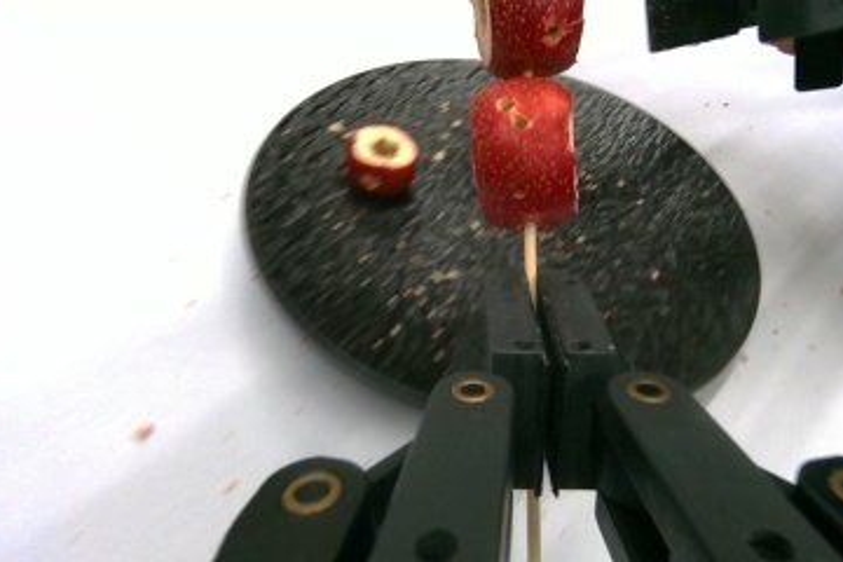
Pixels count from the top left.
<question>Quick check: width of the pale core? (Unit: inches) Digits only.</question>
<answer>1.1</answer>
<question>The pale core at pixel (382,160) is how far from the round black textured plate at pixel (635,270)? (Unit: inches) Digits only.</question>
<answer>4.4</answer>
